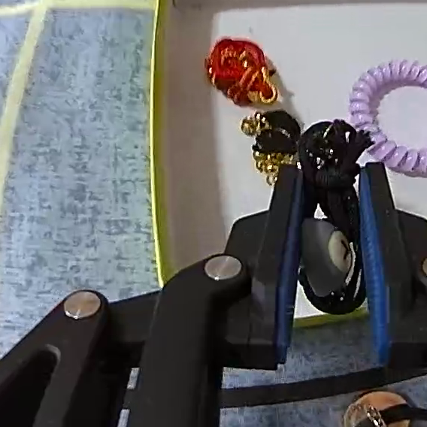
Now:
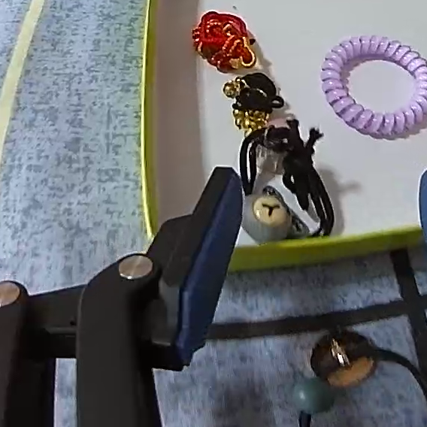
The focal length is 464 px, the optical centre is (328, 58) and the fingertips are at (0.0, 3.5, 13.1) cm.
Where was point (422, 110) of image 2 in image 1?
out of view
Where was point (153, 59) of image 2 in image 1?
[162, 92]
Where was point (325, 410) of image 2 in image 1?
out of view
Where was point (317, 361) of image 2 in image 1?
[351, 422]
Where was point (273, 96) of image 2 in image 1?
[297, 136]
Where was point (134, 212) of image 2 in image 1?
[148, 268]
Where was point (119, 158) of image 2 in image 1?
[128, 207]
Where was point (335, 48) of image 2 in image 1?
[363, 76]
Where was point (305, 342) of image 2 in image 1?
[337, 404]
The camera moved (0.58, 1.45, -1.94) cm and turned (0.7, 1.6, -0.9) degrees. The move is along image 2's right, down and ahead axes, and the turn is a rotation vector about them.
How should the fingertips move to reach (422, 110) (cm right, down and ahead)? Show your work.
Match in image 1: out of view, so can't triangulate
Depth by eye ≈ 19.7 cm
Right of the camera = (x − centre x) × depth ÷ focal length = (422 − 328) × 19.7 ÷ 464 = 4.0 cm
Down from the camera = (y − centre y) × depth ÷ focal length = (110 − 58) × 19.7 ÷ 464 = 2.2 cm
Offset = (right, down, depth) − fingertips = (4.0, 2.2, 19.7) − (0.0, 3.5, 13.1) = (4.0, -1.3, 6.6) cm
Between the fingers? no
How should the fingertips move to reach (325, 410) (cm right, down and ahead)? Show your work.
Match in image 1: out of view, so can't triangulate
Depth by eye ≈ 11.2 cm
Right of the camera ≈ -0.1 cm
Down from the camera ≈ 10.8 cm
Offset = (right, down, depth) − fingertips = (-0.1, 10.8, 11.2) − (0.0, 3.5, 13.1) = (-0.1, 7.3, -1.9) cm
Between the fingers? no
